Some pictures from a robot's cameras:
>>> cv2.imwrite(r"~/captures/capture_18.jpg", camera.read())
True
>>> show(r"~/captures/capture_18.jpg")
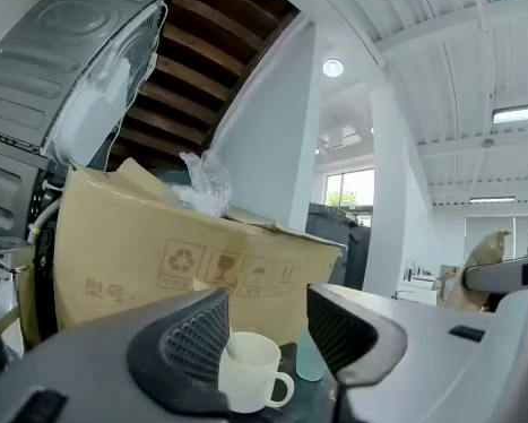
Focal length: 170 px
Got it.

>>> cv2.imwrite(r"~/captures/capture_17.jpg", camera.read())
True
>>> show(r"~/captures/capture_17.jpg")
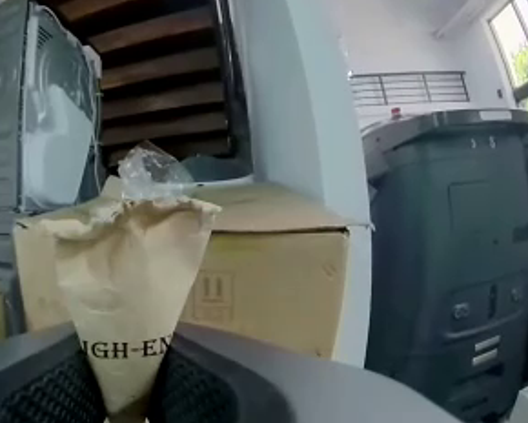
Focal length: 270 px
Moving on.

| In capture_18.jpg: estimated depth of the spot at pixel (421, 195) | 334 cm |
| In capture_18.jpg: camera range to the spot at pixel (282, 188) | 72 cm |
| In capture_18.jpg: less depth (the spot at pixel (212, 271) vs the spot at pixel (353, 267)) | the spot at pixel (212, 271) |
